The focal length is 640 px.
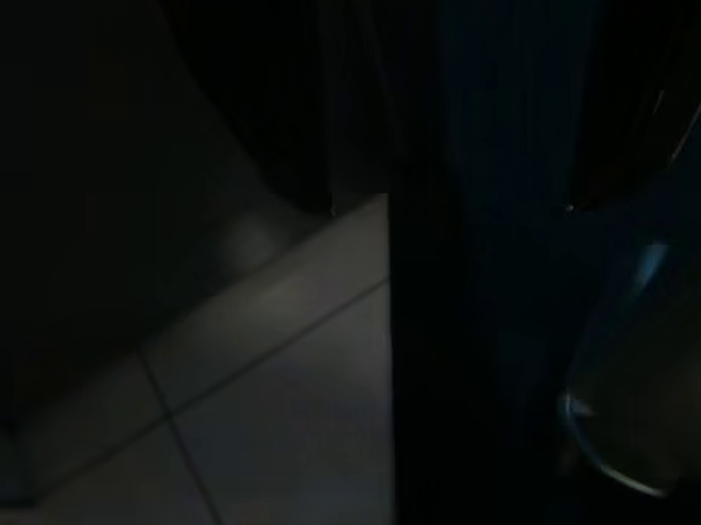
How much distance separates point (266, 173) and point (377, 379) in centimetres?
60.2

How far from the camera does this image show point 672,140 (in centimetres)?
8.2

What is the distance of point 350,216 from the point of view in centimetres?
76.3

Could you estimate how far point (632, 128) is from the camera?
3.23 inches

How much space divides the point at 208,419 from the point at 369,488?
0.20 metres

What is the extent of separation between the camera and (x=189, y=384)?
2.451 ft

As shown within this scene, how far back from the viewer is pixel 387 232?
746 mm

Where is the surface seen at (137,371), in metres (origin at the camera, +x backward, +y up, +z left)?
(-0.772, -0.129, 0.252)

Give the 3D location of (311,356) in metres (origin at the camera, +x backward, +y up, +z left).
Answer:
(-0.716, -0.105, 0.042)

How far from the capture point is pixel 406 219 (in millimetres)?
739

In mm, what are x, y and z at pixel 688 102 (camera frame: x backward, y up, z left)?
(-76, 20, -42)

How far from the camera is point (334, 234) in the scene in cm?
76.1

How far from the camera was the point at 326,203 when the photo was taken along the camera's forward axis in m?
0.11

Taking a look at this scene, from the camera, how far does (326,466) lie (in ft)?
2.20
